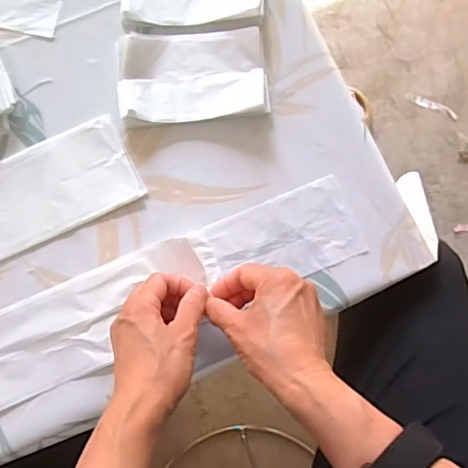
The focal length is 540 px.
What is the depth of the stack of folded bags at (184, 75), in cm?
48.5
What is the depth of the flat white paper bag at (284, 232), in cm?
46.7
